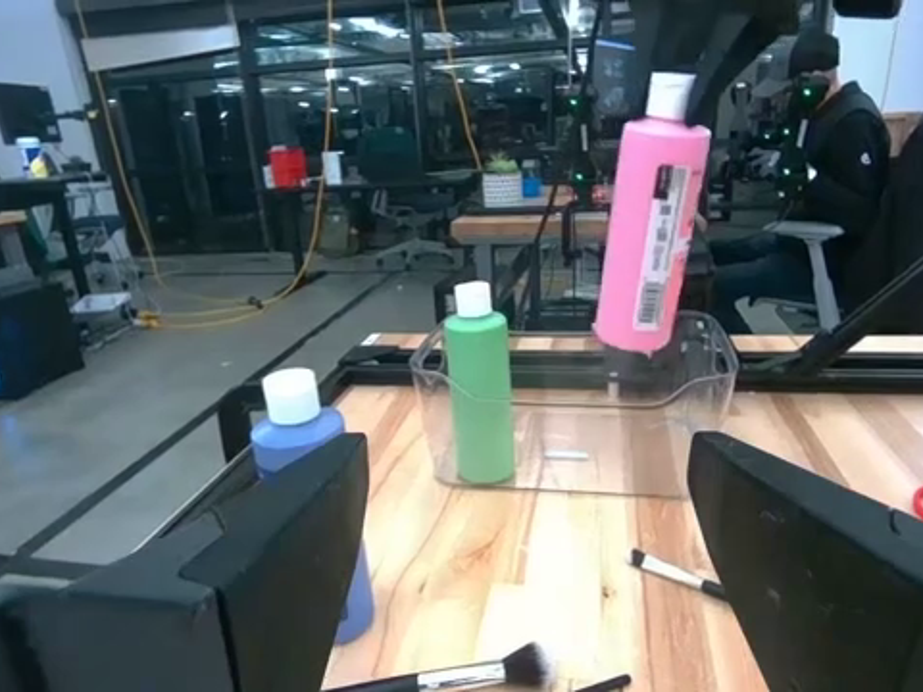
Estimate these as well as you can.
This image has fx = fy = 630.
From the viewpoint of this photo, the table at (585, 558) is 0.427 m away.
The green bottle at (479, 393) has a width of 0.048 m.
Along its longest axis, the green bottle at (479, 393) measures 0.166 m.
In the real scene, the pink bottle at (652, 212) and the table at (585, 558) are separated by 0.234 m, point to point.
Of the pink bottle at (652, 212) and the green bottle at (479, 393), the one farther from the camera is the green bottle.
